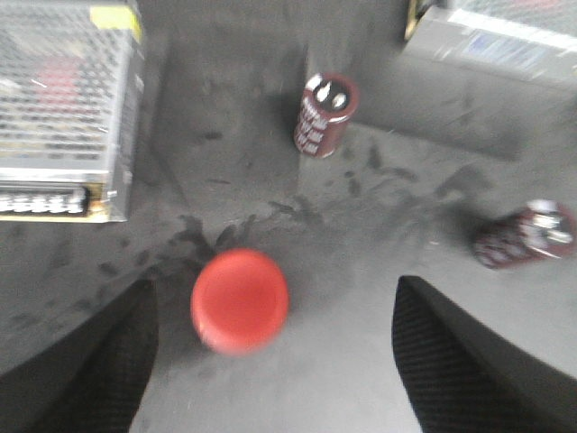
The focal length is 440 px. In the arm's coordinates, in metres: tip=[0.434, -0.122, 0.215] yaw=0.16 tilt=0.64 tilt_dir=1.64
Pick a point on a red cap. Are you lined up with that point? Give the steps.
Red cap: at (241, 300)
Where the gripper would land if lowered vertically: (264, 309)
Offset right in the image ≈ -0.010 m
Offset up in the image ≈ 0.003 m
Image right, in the arm's axes = (cos(yaw), sin(yaw)) = (cos(0.16), sin(0.16)) = (0.987, 0.159)
Image up, in the arm's axes = (-sin(yaw), cos(yaw)) = (-0.159, 0.987)
Move = offset right × image right + offset up × image up = -0.010 × (0.987, 0.159) + 0.003 × (-0.159, 0.987) = (-0.010, 0.001) m
Goal = tip + move = (0.434, -0.122) + (-0.010, 0.001) = (0.424, -0.121) m
Length of the move = √((-0.010)² + 0.001²) = 0.010 m
Lined up (within 0.02 m)? 0.010 < 0.02, so yes
